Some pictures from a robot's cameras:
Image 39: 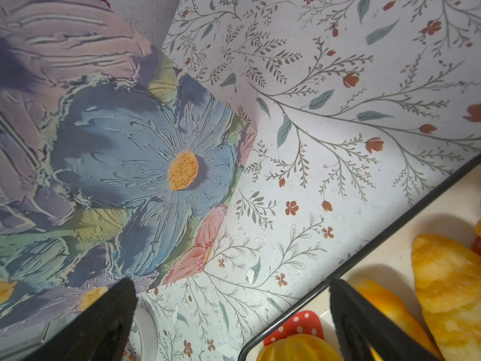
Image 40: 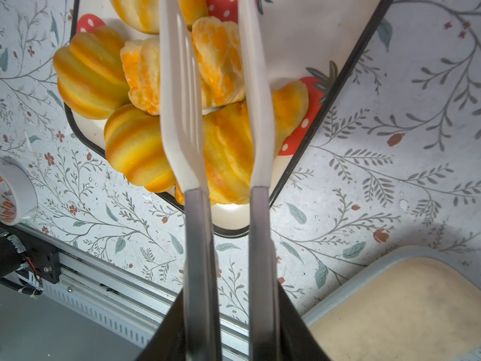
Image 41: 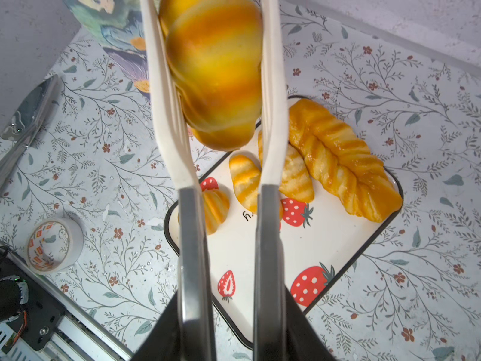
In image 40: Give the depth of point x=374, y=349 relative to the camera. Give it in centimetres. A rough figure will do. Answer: 17 centimeters.
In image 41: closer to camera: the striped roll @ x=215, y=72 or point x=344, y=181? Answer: The striped roll @ x=215, y=72.
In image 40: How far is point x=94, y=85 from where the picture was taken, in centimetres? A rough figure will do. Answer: 18 centimeters.
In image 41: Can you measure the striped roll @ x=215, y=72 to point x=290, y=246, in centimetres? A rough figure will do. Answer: 32 centimeters.
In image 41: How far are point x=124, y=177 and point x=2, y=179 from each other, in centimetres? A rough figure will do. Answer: 25 centimeters.
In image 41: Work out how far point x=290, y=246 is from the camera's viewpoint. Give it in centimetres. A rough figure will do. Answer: 35 centimeters.
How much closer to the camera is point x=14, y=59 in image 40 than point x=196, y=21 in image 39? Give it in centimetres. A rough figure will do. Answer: 12 centimeters.
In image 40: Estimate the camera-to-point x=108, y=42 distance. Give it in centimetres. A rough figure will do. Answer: 19 centimeters.
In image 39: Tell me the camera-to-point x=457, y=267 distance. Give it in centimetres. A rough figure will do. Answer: 15 centimeters.
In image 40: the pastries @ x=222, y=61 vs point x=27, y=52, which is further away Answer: Point x=27, y=52.
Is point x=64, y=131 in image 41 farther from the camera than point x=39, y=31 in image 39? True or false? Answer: True.
